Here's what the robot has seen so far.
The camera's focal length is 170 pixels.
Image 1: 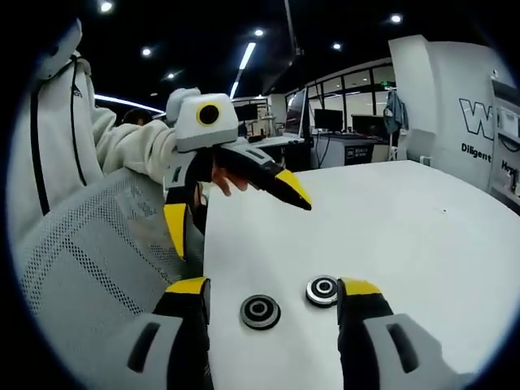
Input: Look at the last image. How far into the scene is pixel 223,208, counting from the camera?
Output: approximately 16.9 inches
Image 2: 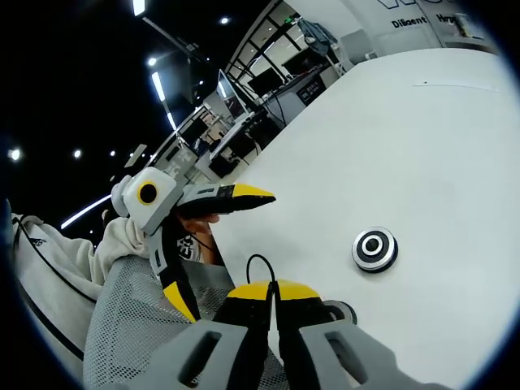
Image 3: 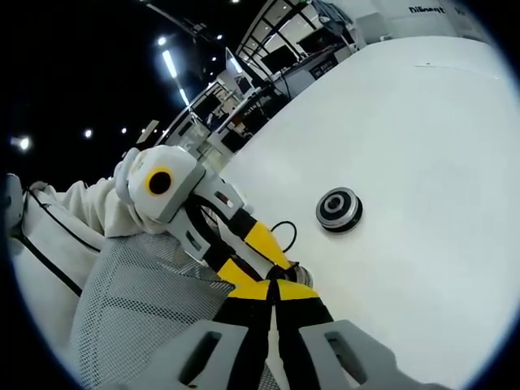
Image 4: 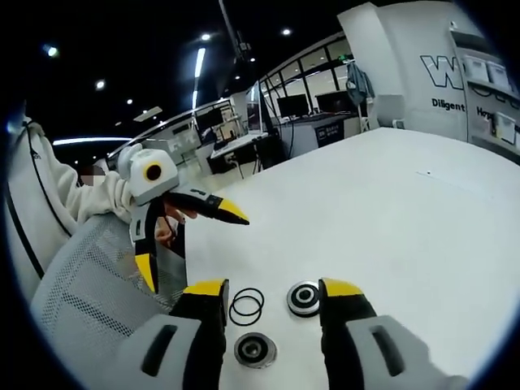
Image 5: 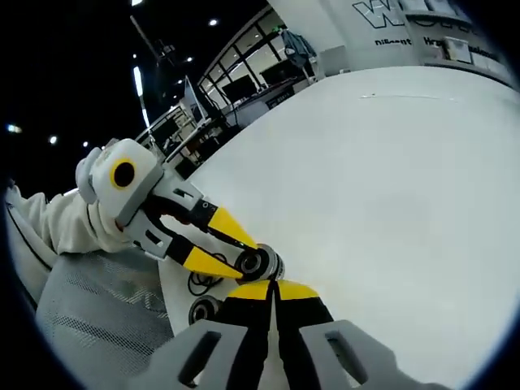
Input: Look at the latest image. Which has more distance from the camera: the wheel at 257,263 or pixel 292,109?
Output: pixel 292,109
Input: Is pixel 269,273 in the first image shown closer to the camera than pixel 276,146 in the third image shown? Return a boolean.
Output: true
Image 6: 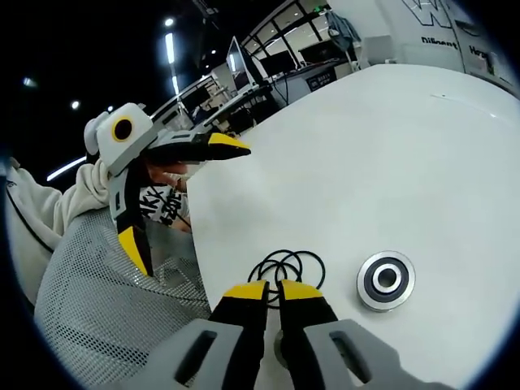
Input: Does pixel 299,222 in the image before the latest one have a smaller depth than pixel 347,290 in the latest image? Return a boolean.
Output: false
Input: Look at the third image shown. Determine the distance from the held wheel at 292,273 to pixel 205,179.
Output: approximately 5.0 inches
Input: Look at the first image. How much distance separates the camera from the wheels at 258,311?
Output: approximately 6.2 inches
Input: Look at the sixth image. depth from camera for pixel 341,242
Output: approximately 5.4 inches
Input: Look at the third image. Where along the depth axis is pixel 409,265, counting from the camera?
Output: approximately 3.3 inches
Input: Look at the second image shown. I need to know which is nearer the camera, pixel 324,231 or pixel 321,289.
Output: pixel 321,289
